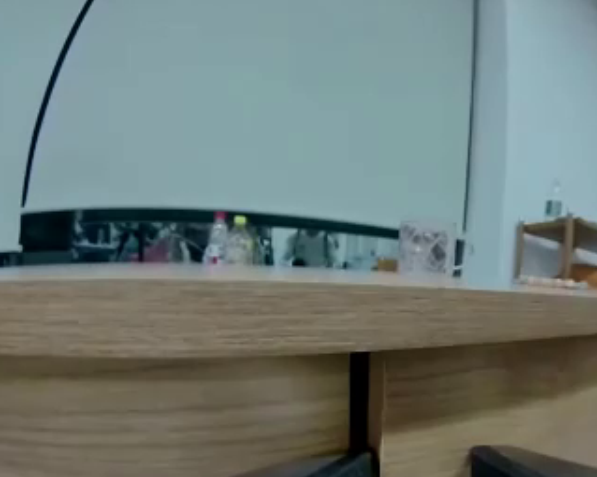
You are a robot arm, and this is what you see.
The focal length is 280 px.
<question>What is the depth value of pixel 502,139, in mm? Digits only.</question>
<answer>933</answer>
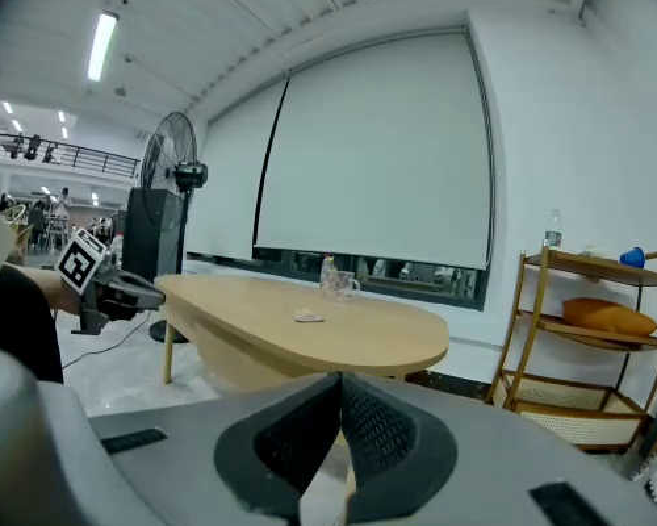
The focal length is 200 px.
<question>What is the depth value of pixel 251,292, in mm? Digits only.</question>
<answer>580</answer>
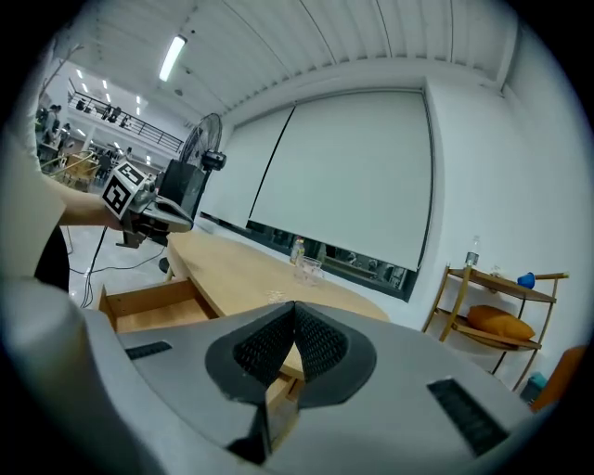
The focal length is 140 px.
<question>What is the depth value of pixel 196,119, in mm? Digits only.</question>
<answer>2641</answer>
